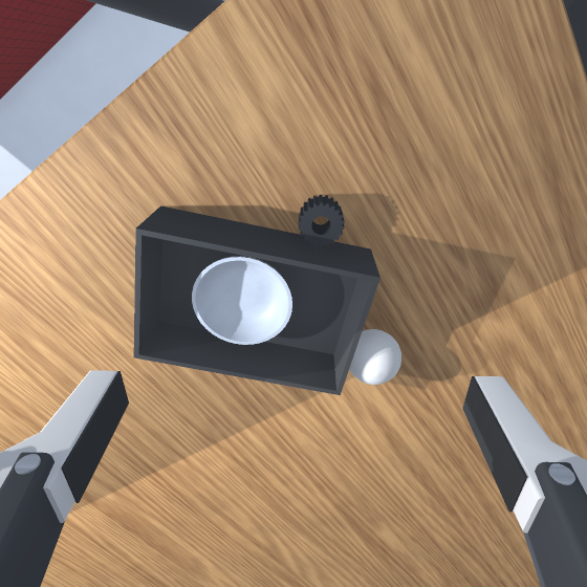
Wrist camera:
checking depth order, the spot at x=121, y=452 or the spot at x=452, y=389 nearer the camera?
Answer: The spot at x=452, y=389
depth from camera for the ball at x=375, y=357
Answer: Approximately 34.2 cm
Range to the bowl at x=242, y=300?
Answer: Approximately 36.4 cm
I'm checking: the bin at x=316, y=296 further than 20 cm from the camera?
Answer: Yes
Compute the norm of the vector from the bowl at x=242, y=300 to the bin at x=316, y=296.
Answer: Approximately 6.5 cm
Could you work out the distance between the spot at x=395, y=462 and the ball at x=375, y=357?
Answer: Approximately 19.2 cm
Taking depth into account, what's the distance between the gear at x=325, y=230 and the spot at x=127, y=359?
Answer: Approximately 24.0 cm
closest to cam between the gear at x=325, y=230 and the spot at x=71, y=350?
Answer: The gear at x=325, y=230
